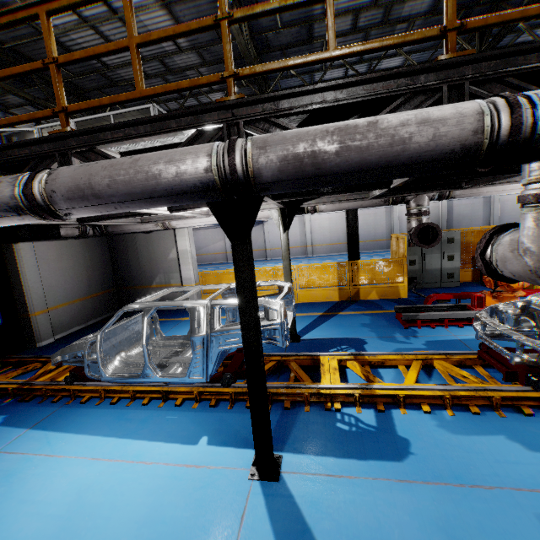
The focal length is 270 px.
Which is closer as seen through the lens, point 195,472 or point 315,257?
point 195,472

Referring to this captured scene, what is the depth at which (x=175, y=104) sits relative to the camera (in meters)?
12.7

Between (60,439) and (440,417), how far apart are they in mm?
5772

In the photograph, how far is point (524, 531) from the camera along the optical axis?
245cm

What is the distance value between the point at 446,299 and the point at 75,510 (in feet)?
29.1

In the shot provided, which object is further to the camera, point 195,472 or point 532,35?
point 532,35

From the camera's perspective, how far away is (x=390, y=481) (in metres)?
3.04

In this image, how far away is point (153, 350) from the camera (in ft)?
21.1

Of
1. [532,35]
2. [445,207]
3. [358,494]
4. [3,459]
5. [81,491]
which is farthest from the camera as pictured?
[445,207]

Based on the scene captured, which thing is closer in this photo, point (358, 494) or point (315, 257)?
point (358, 494)

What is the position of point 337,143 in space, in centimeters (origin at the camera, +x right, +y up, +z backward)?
(51, 96, -204)

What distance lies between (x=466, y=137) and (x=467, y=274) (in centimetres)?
1163

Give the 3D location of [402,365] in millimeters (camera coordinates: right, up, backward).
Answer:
(2568, -1862, -5250)

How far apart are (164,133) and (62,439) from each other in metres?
4.79

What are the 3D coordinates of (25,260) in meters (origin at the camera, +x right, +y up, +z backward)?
(-7.35, 0.29, -8.12)

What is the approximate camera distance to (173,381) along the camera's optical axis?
4.61m

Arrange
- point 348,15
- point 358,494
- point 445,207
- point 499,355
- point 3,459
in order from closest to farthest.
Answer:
point 358,494, point 3,459, point 499,355, point 348,15, point 445,207

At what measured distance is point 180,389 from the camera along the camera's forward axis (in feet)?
16.0

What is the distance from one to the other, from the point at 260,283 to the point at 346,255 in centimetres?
2037

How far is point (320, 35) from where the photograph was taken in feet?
29.8

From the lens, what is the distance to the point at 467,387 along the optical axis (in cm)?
411

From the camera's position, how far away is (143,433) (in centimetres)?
417

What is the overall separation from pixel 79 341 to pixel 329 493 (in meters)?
5.51
